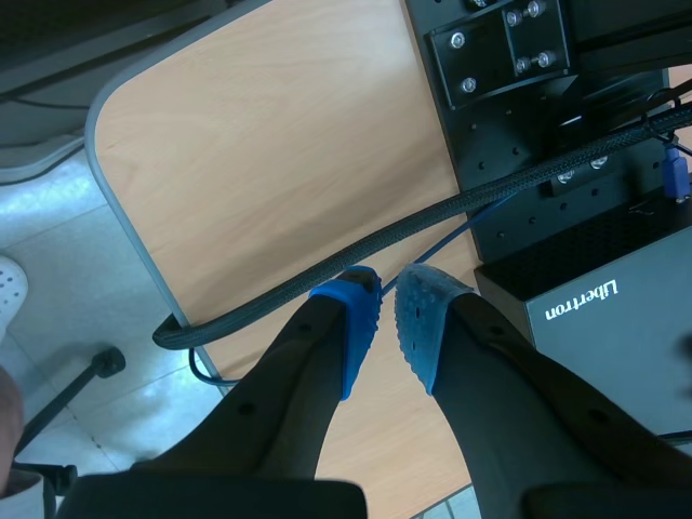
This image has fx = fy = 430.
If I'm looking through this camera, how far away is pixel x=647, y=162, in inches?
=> 14.7 inches
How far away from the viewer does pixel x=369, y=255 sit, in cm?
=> 32.6 centimetres
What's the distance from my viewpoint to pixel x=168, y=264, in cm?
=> 31.7 centimetres
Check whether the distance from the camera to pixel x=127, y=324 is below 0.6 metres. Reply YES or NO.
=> NO
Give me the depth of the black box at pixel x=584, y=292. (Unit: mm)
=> 311 millimetres
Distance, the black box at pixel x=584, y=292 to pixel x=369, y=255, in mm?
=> 161 millimetres
